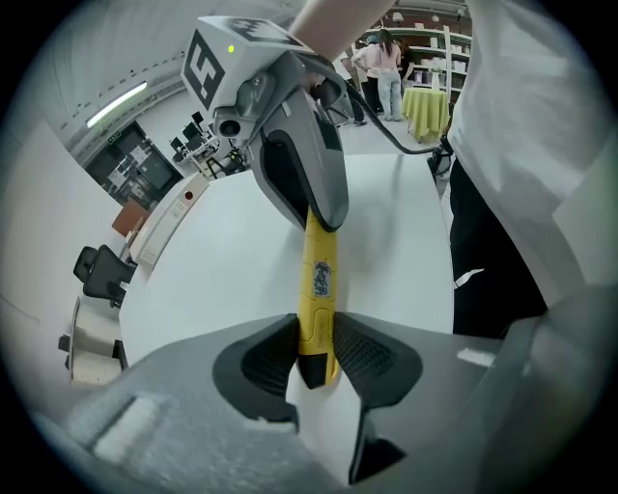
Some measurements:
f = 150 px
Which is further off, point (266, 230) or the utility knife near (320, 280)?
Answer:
Point (266, 230)
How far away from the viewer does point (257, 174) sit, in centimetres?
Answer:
13.6 centimetres
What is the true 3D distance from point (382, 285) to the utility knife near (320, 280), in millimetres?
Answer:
56 millimetres
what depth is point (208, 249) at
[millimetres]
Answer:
222 millimetres
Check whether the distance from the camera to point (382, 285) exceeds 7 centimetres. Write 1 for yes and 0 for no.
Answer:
1
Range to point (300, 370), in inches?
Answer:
3.9 inches
